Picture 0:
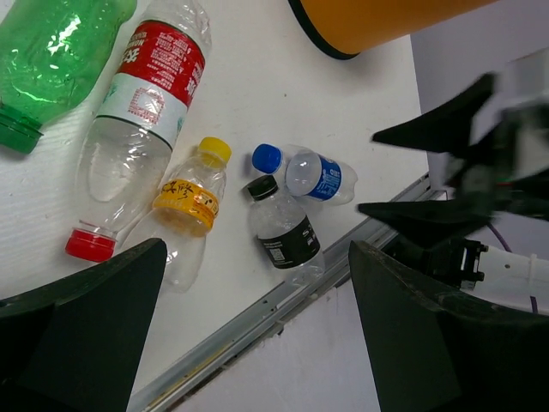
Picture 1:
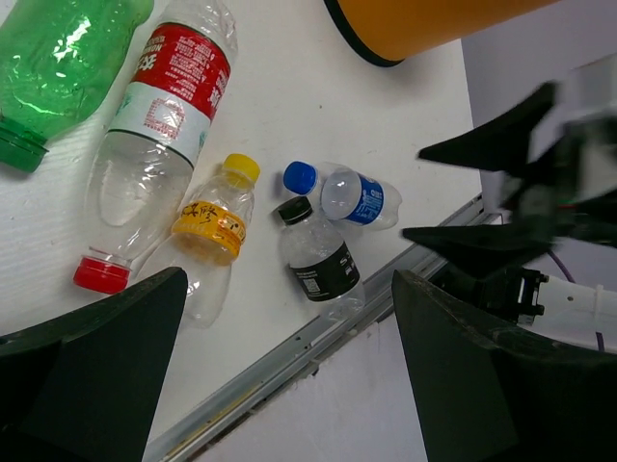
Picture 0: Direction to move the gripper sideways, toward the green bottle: left.
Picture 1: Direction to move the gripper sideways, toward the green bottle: left.
